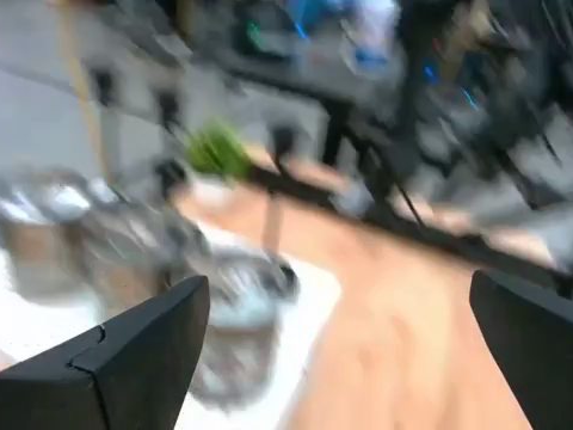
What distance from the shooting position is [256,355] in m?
0.28

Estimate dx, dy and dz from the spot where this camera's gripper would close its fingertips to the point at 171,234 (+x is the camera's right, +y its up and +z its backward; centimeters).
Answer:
(-10.9, 0.4, -21.3)

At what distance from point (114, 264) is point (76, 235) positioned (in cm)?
6.0

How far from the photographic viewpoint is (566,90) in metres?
0.37

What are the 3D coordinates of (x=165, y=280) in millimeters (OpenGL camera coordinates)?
(-89, -48, -288)

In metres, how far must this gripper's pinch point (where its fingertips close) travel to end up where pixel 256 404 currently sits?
0.23

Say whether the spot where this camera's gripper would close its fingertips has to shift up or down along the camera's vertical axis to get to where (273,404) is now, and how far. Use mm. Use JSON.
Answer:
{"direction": "down", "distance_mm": 128}

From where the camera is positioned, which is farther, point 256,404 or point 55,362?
point 256,404

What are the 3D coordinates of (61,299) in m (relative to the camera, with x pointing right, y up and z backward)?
(-0.199, -0.075, -0.348)

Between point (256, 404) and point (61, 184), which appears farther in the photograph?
point (61, 184)

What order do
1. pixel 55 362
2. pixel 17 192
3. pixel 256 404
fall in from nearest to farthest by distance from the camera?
pixel 55 362 < pixel 256 404 < pixel 17 192

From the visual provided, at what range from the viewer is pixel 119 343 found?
0.224 ft

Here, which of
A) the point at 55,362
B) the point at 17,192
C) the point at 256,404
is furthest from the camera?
the point at 17,192

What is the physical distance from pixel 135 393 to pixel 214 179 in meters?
0.62

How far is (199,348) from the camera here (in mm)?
100

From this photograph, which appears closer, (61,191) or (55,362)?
(55,362)

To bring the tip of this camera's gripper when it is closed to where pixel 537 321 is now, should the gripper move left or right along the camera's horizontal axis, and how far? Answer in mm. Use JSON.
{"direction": "right", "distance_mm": 38}

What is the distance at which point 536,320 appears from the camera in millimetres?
78

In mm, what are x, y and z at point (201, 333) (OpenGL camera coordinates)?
(-22, -31, -101)

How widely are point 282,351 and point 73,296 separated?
19.2cm

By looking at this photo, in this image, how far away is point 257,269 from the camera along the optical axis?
11.83 inches

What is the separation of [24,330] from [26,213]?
0.320 feet

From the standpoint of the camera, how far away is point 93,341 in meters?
0.07

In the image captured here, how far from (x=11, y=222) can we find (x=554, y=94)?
510 mm

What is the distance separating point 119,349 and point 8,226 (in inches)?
12.00

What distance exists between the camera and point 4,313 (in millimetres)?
335

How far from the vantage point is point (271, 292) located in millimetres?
282
